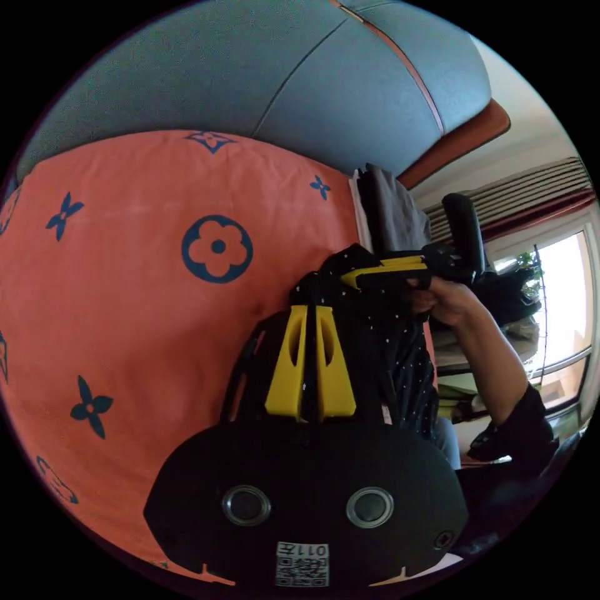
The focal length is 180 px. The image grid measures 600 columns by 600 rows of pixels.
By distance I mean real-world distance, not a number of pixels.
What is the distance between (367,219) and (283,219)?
181 millimetres

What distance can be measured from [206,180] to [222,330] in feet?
0.514

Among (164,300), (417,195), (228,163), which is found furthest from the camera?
(417,195)

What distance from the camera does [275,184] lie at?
0.197 meters

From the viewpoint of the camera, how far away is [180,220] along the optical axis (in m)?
0.125

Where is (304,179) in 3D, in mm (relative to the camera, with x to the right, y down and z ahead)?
(3, -191, 228)

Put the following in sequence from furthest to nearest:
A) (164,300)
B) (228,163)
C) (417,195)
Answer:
1. (417,195)
2. (228,163)
3. (164,300)

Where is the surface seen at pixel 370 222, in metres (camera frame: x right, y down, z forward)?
(0.125, -0.152, 0.290)

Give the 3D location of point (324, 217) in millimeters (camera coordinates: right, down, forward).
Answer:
(32, -130, 241)

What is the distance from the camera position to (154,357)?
100 millimetres

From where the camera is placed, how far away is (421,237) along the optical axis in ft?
1.092

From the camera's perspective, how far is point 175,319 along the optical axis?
0.116 metres

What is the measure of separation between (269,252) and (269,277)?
0.028 meters

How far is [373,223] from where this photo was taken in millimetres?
285

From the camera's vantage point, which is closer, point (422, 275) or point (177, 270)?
point (177, 270)

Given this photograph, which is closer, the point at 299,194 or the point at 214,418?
the point at 214,418

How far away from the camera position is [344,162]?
0.309 metres

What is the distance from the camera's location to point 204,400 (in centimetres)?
11.7

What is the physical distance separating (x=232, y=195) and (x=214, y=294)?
11.0cm

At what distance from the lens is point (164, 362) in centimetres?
10.4

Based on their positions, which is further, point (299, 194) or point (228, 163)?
point (299, 194)

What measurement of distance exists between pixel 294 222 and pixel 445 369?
1.206 m

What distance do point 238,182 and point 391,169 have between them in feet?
1.486
